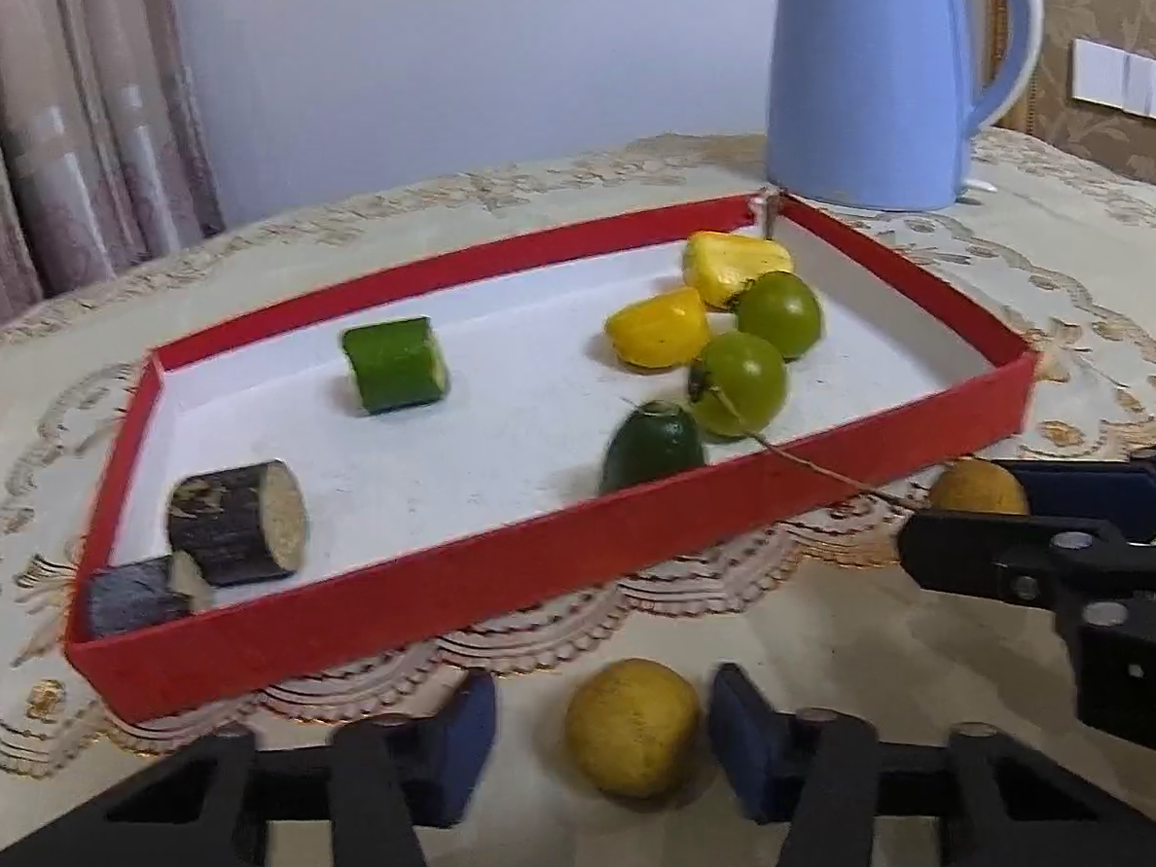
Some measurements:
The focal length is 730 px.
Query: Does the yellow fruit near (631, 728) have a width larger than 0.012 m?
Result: yes
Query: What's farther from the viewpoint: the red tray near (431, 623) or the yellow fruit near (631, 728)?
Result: The red tray is more distant.
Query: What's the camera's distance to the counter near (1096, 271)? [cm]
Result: Close to 36 cm.
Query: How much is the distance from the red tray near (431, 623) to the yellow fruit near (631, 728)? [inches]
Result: The distance is about 3 in.
